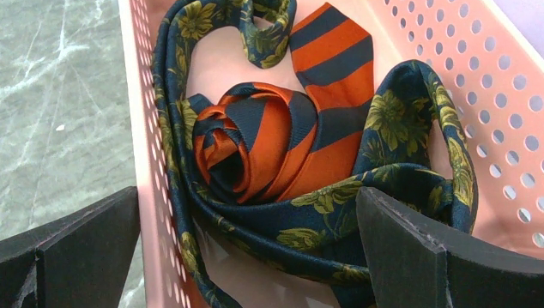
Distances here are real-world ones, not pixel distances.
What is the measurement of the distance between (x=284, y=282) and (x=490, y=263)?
147mm

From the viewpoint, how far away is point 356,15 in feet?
1.009

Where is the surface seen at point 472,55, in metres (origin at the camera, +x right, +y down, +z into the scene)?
(0.119, -0.058, 0.221)

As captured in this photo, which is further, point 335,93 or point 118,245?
point 335,93

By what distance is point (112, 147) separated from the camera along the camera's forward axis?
24.6cm

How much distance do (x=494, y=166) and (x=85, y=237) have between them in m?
0.218

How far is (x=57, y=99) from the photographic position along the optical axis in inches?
10.36

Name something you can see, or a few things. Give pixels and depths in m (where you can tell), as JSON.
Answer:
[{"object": "striped tie", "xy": [270, 139]}, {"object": "basket", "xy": [494, 117], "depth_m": 0.213}, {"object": "floral tie", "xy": [409, 130]}]

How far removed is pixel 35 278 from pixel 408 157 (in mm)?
187

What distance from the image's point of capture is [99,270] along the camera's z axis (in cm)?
10.9

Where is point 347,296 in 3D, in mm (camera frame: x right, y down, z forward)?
(40, 75, 197)

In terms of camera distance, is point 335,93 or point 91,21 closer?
point 335,93

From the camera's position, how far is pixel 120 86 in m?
0.273

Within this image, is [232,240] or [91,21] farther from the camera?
[91,21]

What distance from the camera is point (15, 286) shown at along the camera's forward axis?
0.073 metres

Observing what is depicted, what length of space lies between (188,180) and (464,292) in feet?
0.471

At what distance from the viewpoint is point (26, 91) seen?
0.870ft

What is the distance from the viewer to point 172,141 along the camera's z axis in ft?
0.640
